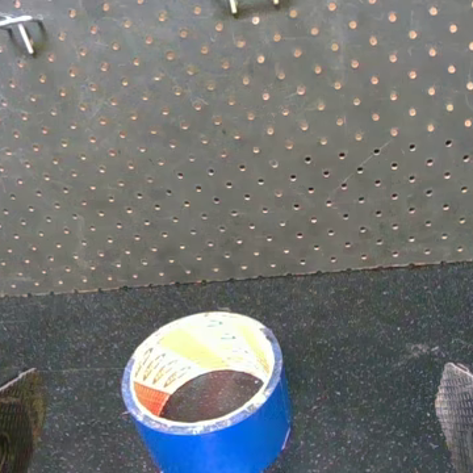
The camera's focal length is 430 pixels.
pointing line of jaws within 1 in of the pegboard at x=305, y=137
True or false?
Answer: false
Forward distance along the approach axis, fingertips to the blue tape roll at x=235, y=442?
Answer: Looks like 6.9 cm.
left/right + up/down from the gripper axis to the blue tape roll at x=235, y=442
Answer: The gripper should go 0.4 cm left and 11.8 cm down.
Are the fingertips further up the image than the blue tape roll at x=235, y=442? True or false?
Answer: True.
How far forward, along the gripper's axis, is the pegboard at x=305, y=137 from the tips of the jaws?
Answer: Roughly 24.9 cm.
